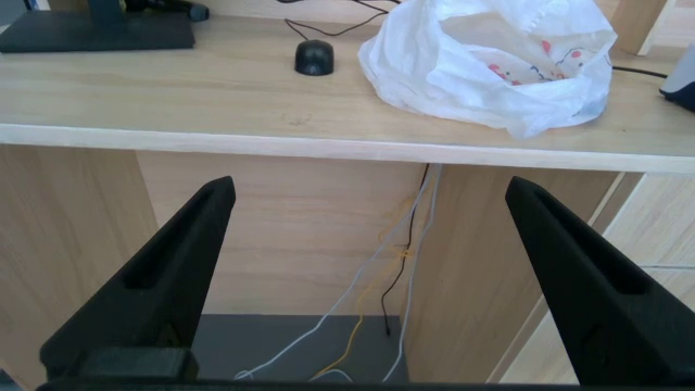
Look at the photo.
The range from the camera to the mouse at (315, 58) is 16.8 inches.
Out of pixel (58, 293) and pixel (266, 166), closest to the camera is pixel (58, 293).
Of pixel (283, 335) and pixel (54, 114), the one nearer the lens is pixel (54, 114).
